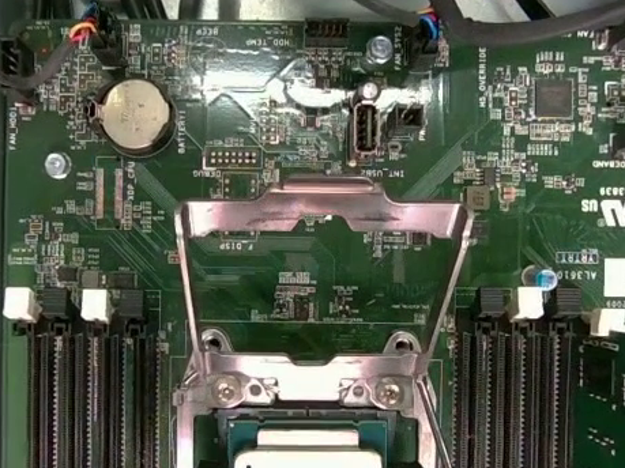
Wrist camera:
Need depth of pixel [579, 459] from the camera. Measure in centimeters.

It's 15.1 centimeters away.

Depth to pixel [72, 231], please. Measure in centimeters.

Maybe 15.5 centimeters.

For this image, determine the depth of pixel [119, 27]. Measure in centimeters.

It's roughly 15.7 centimeters from the lens.

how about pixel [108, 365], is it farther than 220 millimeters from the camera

no

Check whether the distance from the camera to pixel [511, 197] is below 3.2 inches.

no

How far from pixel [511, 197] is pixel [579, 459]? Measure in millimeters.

It's about 76 millimeters.

